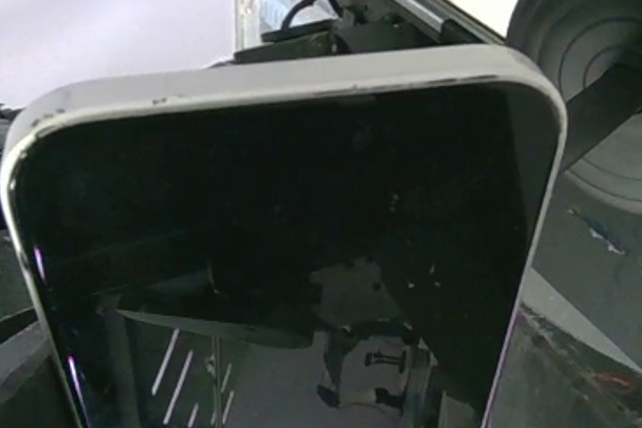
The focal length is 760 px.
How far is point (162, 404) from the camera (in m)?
0.113
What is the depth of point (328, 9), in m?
0.664
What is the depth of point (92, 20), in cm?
77.8
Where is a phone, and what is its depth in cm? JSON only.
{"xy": [272, 214], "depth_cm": 9.7}
